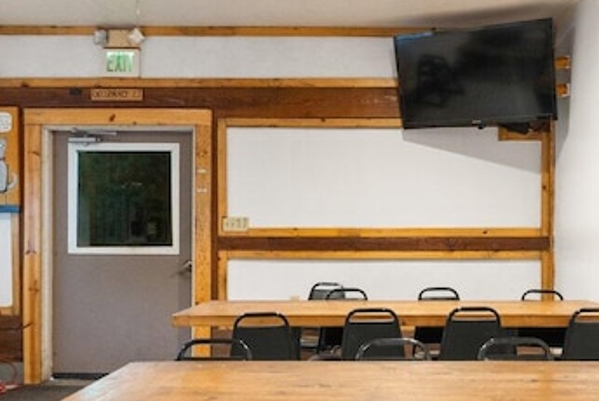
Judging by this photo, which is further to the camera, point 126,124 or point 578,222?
point 126,124

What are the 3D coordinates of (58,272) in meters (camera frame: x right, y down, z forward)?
(-2.10, 0.65, 5.80)

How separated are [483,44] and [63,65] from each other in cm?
345

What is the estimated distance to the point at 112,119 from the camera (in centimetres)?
558

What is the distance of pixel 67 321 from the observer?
5777mm

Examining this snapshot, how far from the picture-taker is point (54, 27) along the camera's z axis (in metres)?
5.67

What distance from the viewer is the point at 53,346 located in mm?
5764

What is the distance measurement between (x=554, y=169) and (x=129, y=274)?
12.2 feet

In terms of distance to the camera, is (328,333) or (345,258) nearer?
(328,333)

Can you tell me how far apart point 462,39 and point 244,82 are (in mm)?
1810

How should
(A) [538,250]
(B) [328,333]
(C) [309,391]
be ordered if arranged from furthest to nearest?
(A) [538,250] > (B) [328,333] > (C) [309,391]

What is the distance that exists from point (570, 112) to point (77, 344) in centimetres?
456

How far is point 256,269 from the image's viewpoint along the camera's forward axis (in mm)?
5408

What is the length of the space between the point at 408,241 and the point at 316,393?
137 inches

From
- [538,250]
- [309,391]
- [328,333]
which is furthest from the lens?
[538,250]

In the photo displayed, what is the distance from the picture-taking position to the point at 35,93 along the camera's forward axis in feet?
18.7

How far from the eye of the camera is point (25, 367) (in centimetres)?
552

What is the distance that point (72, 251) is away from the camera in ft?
19.0

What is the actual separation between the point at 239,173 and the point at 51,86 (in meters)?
1.74

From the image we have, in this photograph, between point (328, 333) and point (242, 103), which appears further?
point (242, 103)

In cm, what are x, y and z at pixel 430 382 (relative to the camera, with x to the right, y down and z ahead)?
(44, 60, 205)

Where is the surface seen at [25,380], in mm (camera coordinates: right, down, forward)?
(-2294, 1528, 5515)

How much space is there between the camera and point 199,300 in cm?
544
